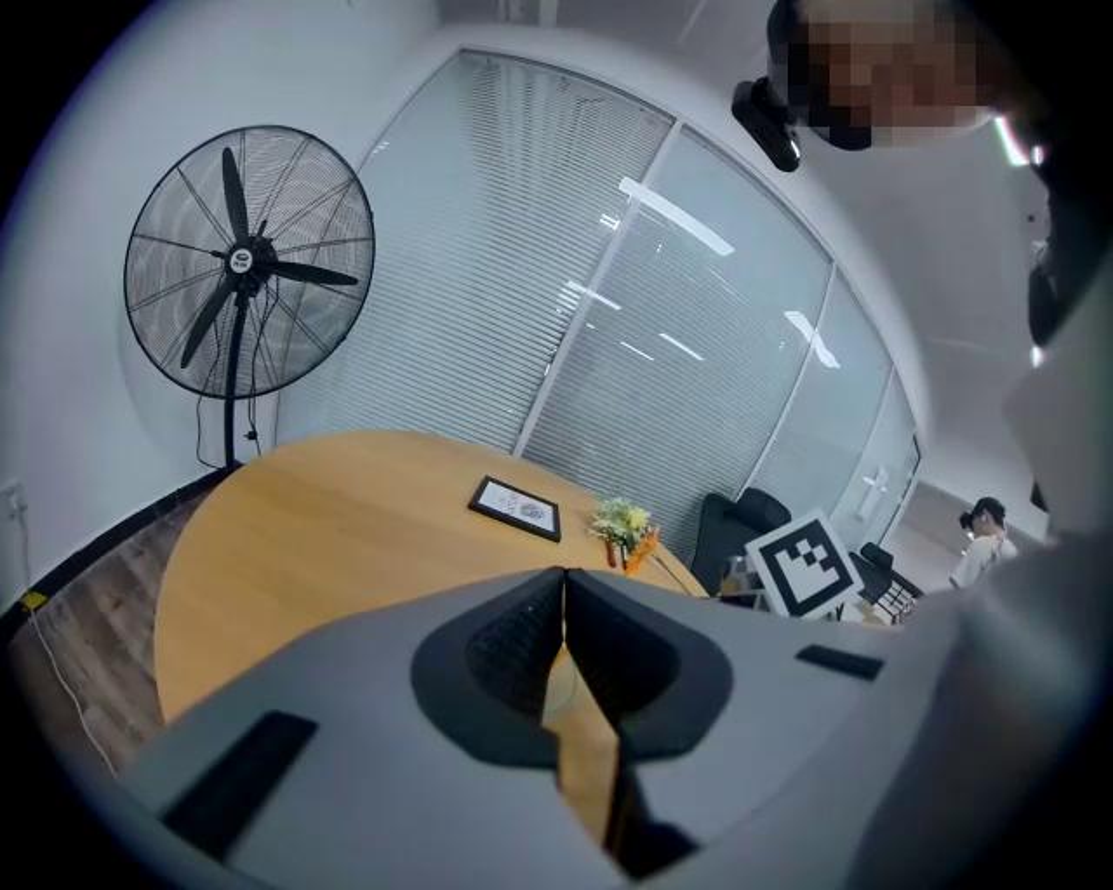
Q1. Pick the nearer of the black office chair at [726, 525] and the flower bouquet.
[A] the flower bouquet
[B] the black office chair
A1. A

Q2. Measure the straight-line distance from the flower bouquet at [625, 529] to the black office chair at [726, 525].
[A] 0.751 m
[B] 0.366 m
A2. A

